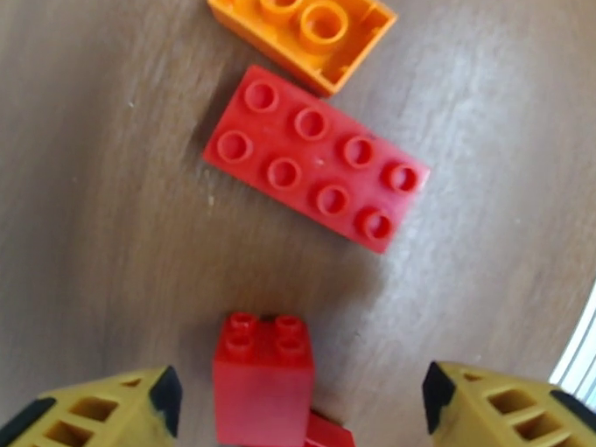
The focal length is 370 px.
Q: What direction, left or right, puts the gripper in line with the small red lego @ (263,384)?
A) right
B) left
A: B) left
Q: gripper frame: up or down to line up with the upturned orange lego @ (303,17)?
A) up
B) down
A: A) up
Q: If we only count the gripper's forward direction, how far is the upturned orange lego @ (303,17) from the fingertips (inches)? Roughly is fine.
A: 2 inches
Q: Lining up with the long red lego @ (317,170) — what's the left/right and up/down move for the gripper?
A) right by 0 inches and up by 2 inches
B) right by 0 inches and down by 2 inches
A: A) right by 0 inches and up by 2 inches
